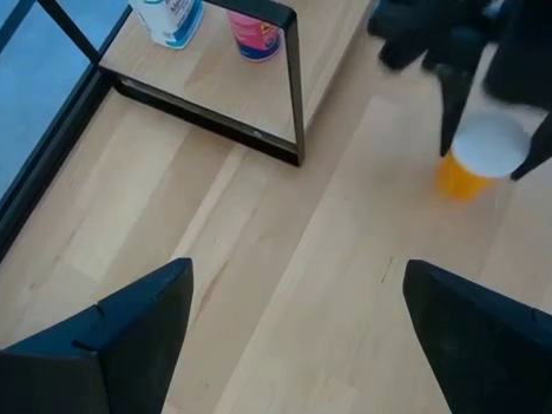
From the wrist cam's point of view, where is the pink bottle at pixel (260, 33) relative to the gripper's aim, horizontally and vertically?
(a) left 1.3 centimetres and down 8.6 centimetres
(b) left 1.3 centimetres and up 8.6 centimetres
(b) left 1.3 centimetres and up 8.6 centimetres
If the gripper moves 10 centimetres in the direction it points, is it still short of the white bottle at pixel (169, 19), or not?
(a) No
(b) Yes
(b) Yes
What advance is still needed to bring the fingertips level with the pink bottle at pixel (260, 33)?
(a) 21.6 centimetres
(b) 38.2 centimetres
(a) 21.6 centimetres
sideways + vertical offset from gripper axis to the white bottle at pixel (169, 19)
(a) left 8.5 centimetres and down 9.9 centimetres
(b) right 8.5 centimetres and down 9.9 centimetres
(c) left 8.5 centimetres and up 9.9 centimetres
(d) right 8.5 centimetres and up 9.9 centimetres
(c) left 8.5 centimetres and up 9.9 centimetres
